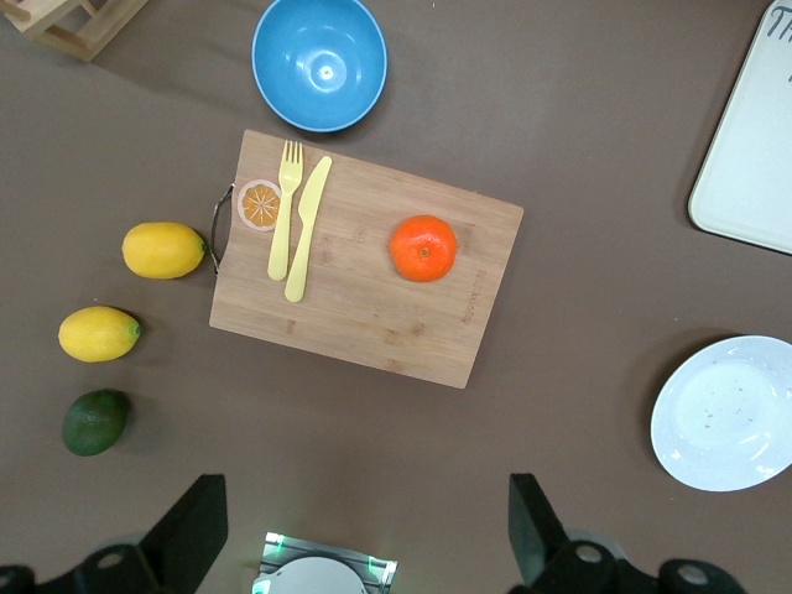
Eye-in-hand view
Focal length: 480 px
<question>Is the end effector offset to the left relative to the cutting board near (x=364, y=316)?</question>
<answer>No.</answer>
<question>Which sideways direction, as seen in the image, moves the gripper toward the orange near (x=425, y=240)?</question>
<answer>right</answer>
